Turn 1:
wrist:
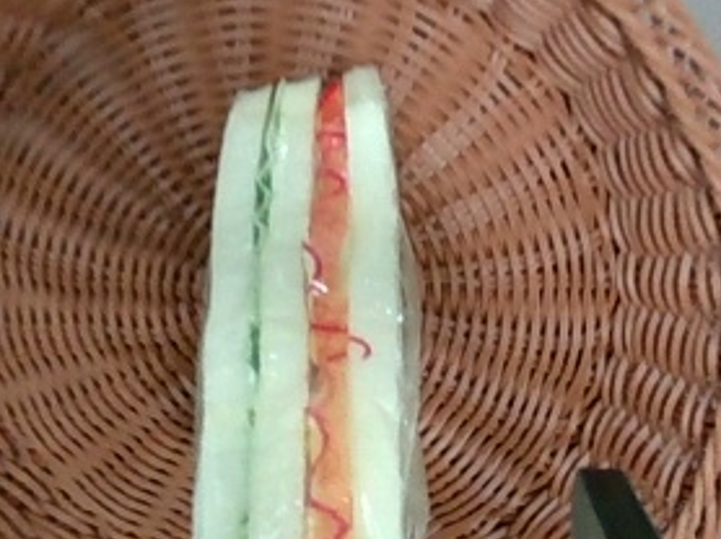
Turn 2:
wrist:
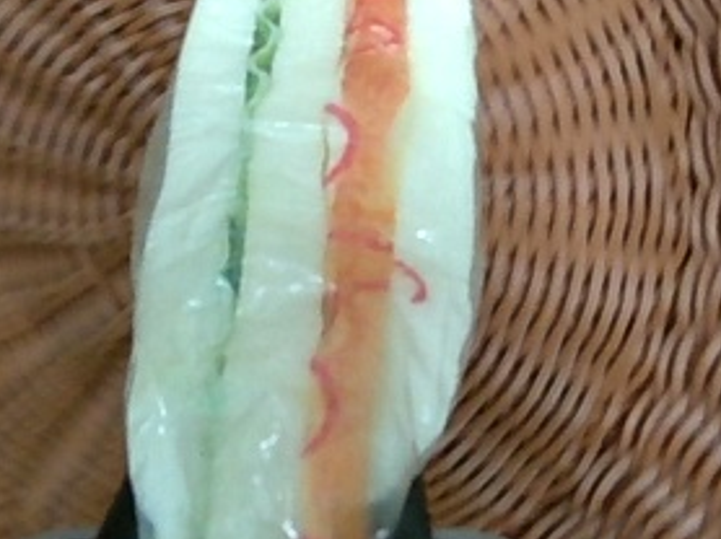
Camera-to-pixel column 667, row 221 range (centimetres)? around 24 cm
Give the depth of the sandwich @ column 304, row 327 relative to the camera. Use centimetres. around 14 cm
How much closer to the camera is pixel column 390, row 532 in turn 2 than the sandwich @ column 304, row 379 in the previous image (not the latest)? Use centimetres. 11 cm
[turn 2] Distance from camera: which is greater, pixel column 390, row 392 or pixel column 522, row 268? pixel column 522, row 268
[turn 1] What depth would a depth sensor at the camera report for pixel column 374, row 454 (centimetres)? around 24 cm
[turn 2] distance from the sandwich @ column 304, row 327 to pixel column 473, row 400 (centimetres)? around 12 cm
